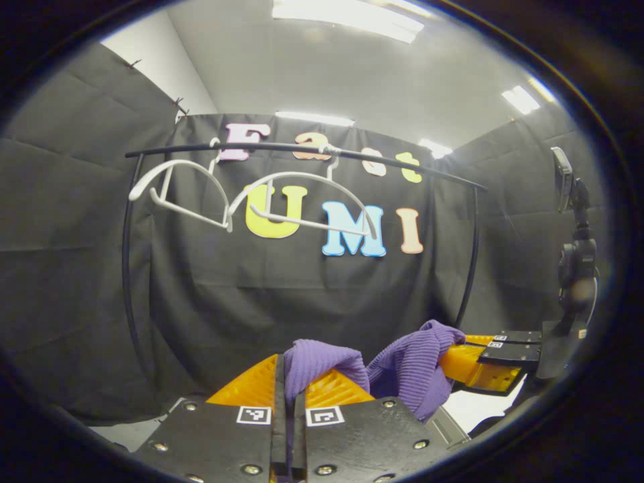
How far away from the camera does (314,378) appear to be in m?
0.10

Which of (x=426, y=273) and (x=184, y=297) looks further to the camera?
(x=426, y=273)

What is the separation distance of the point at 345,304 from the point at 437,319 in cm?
59.6

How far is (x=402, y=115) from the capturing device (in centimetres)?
213.6

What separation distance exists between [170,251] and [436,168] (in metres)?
1.65

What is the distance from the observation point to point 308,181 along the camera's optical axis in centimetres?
111.8

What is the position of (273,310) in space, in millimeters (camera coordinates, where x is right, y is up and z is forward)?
(-205, -347, 877)

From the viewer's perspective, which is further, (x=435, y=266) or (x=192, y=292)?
(x=435, y=266)

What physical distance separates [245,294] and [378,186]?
0.90m

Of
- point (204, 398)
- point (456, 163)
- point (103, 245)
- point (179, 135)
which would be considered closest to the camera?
point (103, 245)

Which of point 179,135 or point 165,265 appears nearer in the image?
point 165,265

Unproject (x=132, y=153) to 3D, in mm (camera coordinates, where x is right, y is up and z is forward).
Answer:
(-459, 262, 334)

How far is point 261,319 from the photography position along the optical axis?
86.2cm

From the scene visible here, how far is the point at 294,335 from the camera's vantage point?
0.88 meters

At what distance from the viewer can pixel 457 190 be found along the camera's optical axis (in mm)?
1201

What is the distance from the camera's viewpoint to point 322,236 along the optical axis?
973 mm

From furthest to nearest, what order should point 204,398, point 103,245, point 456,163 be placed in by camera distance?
point 456,163
point 204,398
point 103,245

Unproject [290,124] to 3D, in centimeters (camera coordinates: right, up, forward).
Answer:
(-15.4, 79.9, 110.1)

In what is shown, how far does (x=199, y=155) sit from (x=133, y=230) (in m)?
0.62

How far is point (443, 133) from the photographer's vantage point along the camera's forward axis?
2231 mm

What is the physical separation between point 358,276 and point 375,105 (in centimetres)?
240.6

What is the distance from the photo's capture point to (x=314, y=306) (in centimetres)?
91.0

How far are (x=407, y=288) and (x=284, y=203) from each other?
0.80 metres
